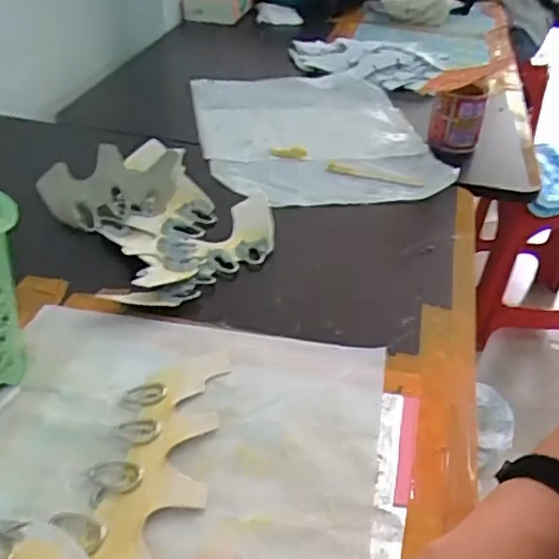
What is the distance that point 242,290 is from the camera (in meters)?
0.535

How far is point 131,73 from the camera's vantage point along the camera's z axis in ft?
2.737

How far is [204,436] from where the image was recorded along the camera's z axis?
393 mm

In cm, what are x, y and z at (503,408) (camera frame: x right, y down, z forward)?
(51.0, 29.4, 135.5)

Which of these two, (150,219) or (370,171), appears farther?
(370,171)

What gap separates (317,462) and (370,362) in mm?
105

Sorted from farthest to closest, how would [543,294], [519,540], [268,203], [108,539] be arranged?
[543,294] → [268,203] → [108,539] → [519,540]

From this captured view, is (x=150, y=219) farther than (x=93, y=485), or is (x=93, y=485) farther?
(x=150, y=219)

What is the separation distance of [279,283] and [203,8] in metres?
0.844

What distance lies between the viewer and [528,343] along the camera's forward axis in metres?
1.643

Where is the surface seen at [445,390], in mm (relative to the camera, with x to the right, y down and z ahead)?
(121, 81, 438)

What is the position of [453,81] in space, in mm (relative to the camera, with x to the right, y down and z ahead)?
(217, -245, 778)

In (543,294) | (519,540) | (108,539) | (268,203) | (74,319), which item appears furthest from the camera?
(543,294)

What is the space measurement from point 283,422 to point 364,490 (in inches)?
2.88

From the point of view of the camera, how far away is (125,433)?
394mm

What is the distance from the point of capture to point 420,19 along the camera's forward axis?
1391 mm

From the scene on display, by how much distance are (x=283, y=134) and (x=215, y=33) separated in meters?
0.452

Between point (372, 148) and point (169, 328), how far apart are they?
0.415m

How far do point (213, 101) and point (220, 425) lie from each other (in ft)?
2.005

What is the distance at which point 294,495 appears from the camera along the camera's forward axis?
0.361 meters

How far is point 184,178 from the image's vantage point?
64.0 centimetres

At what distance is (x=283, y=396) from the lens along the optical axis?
429 mm

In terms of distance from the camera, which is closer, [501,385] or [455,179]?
[455,179]
